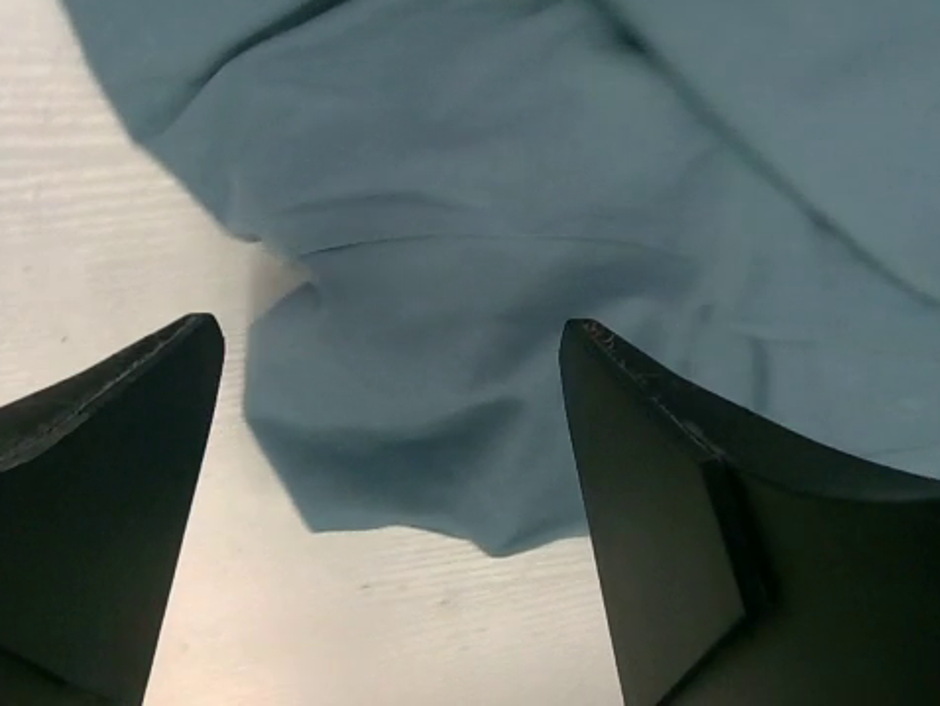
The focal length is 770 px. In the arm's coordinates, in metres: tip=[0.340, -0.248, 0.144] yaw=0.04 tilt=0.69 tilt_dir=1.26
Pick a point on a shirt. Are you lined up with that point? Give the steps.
Shirt: at (585, 136)
Where the gripper would land, going straight down: (310, 219)
Error right in the image ≈ 0.099 m
Error up in the image ≈ 0.025 m
Image right, in the arm's axes = (cos(yaw), sin(yaw)) = (cos(0.04), sin(0.04)) = (0.999, 0.040)
Image up, in the arm's axes = (-sin(yaw), cos(yaw)) = (-0.040, 0.999)
Move = error right * image right + error up * image up = 0.099 * (0.999, 0.040) + 0.025 * (-0.040, 0.999) = (0.098, 0.029) m
New position = tip + move = (0.340, -0.248) + (0.098, 0.029) = (0.438, -0.219) m
Length of the move = sqrt(0.098^2 + 0.029^2) = 0.102 m
Lined up (within 0.02 m)? 0.102 >= 0.02, so no
